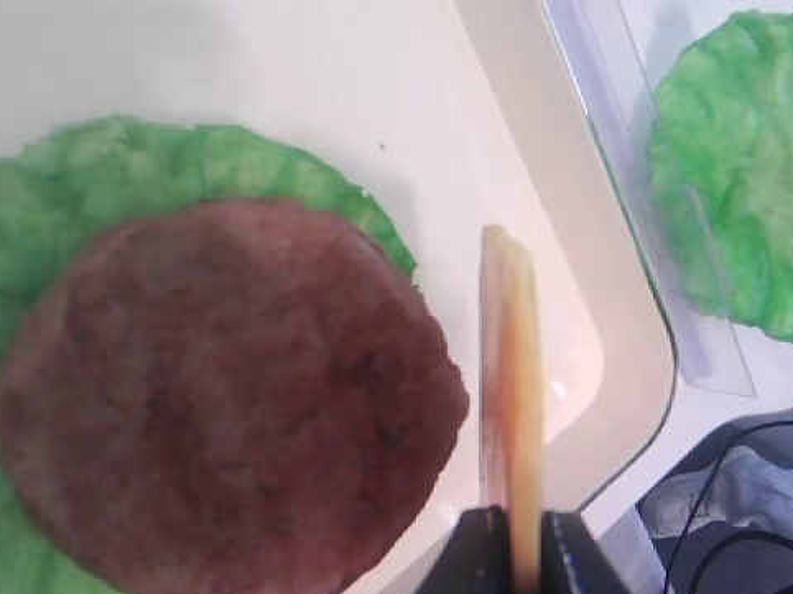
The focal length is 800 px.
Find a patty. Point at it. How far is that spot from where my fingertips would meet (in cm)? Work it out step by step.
Where the fingertips would meet: pixel (523, 544), depth ~ 12.1 cm
Patty: pixel (231, 399), depth ~ 16.0 cm
Ahead = object depth - fingertip depth = 16.0 - 12.1 = 3.9 cm
Right of the fingertips ~ -5.8 cm
Down from the fingertips ~ -2.0 cm
Distance = sqrt(ahead**2 + right**2 + down**2) = sqrt(3.9**2 + (-5.8)**2 + (-2.0)**2) = 7.3 cm
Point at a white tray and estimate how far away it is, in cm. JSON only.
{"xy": [392, 89], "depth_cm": 20.8}
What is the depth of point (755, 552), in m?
0.644
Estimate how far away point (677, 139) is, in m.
0.253
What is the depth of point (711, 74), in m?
0.244
